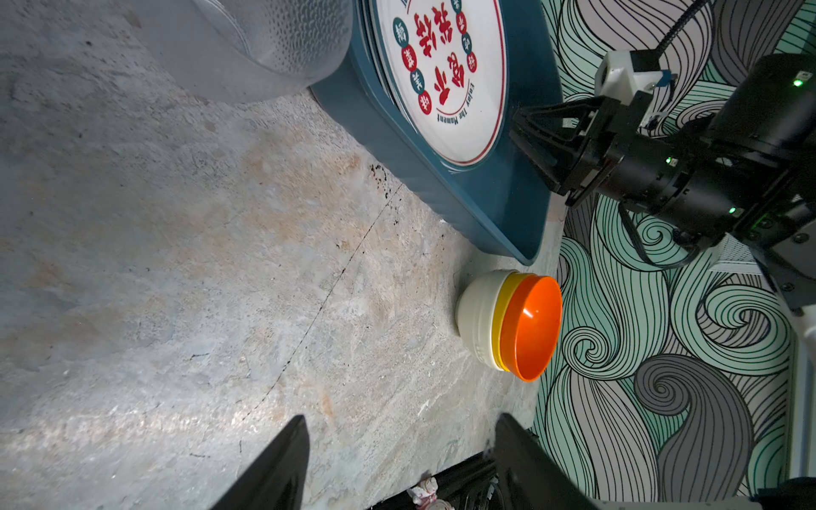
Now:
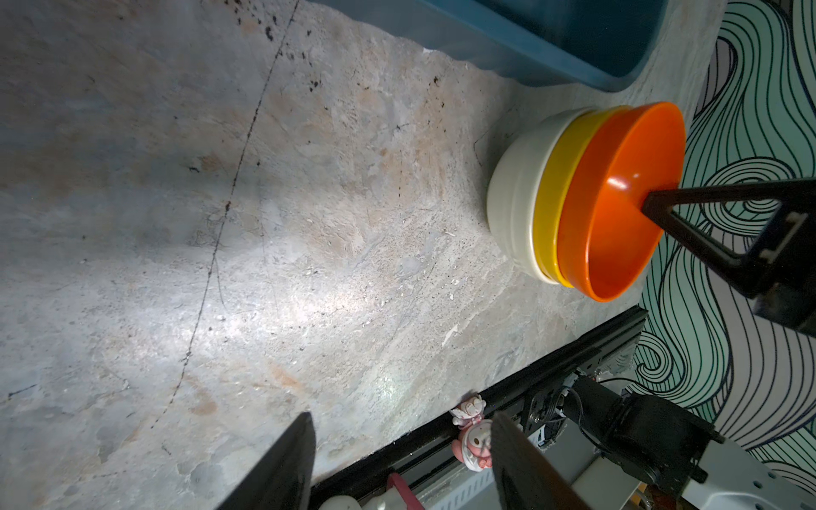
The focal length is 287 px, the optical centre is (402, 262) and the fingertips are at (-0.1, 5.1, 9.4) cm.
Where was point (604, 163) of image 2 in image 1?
[523, 301]
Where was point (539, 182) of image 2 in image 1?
[495, 301]
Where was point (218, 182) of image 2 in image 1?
[344, 256]
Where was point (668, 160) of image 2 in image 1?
[550, 305]
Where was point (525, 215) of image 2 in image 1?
[488, 318]
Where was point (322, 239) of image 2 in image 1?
[376, 306]
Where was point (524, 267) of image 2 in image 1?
[483, 353]
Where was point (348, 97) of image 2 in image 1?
[407, 232]
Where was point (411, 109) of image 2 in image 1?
[430, 246]
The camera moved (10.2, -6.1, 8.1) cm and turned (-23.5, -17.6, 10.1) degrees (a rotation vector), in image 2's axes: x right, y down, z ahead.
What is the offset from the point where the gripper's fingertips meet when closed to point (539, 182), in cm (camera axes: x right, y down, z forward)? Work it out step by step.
Same point in image 1: (495, 301)
Lens distortion: small
Corrected for the turn = (495, 301) rotated by (23.5, 17.6, -10.1) degrees = (611, 146)
Parallax in x = 611 - 539 = 72 px
Pixels from centre = 611 - 402 = 209 px
Depth = (focal length * move right - pixels from centre * move ahead) / parallax = (287 * 10.2 - 209 * 8.1) / 72 = (2927.4 - 1692.9) / 72 = 1234.5 / 72 = 17.1 cm
Right of the camera ≈ 8.3 cm
Down from the camera ≈ -4.5 cm
From the fingertips = (right, down, depth) - fingertips = (8.3, -4.5, 17.1) - (-0.1, 5.1, 9.4) = (8.4, -9.6, 7.7) cm
Between the fingers? no
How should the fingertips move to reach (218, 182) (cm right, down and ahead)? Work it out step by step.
Same point in image 1: (344, 256)
Lens distortion: small
Corrected for the turn = (344, 256) rotated by (23.5, 17.6, -10.1) degrees = (421, 134)
Parallax in x = 421 - 218 = 203 px
Pixels from centre = 421 - 402 = 19 px
Depth = (focal length * move right - pixels from centre * move ahead) / parallax = (287 * 10.2 - 19 * 8.1) / 203 = (2927.4 - 153.9) / 203 = 2773.5 / 203 = 13.7 cm
Right of the camera ≈ -8.8 cm
Down from the camera ≈ -3.6 cm
From the fingertips = (right, down, depth) - fingertips = (-8.8, -3.6, 13.7) - (-0.1, 5.1, 9.4) = (-8.7, -8.7, 4.3) cm
Between the fingers? no
